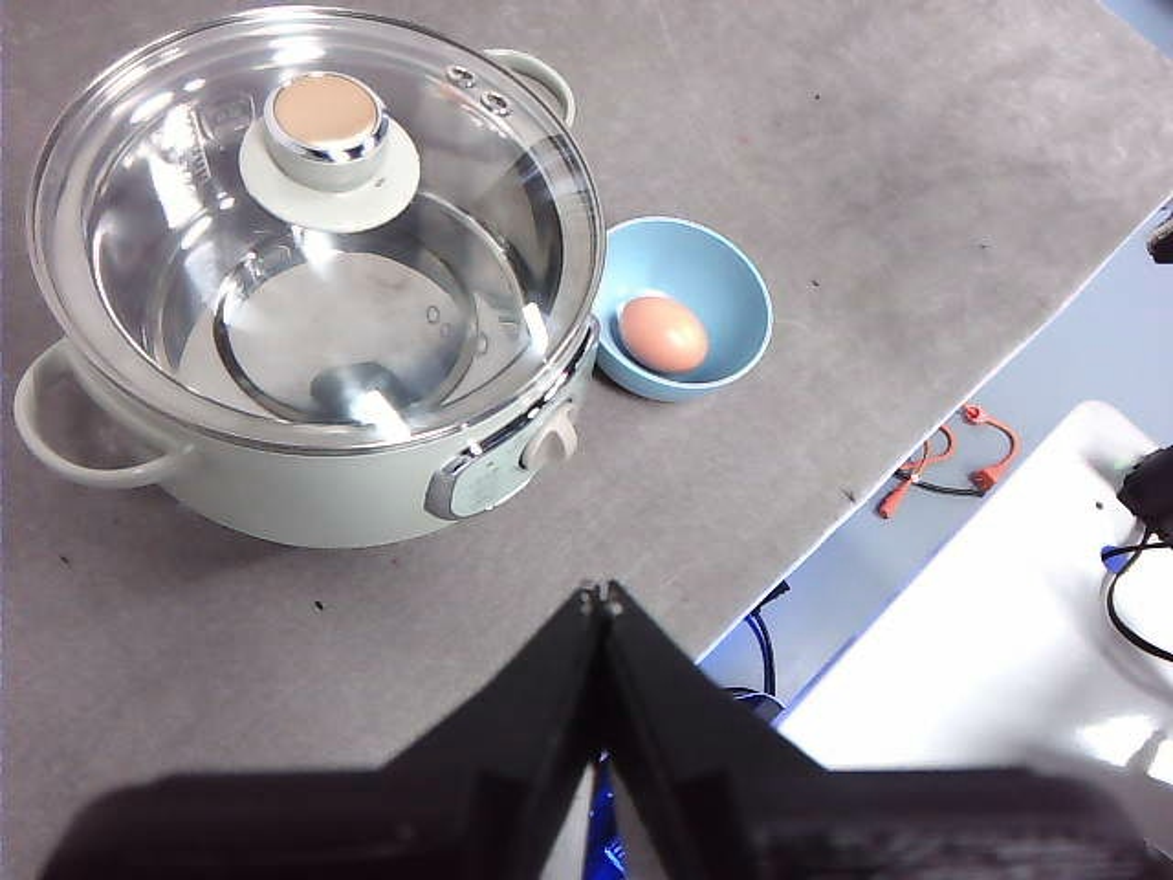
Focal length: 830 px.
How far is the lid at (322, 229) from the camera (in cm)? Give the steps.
True size ~ 23.9 cm
Opposite edges: (30, 229), (600, 229)
Size in pixels = 600 - 30 = 570 px
Depth = focal length * true size / size in pixels = 830 * 23.9 / 570 = 34.8 cm
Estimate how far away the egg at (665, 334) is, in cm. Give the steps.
True size ~ 5.2 cm
Opposite edges: (620, 334), (706, 334)
Size in pixels = 706 - 620 = 86 px
Depth = focal length * true size / size in pixels = 830 * 5.2 / 86 = 50.2 cm
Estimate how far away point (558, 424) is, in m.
0.38
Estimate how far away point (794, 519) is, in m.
0.50
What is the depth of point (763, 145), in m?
0.63
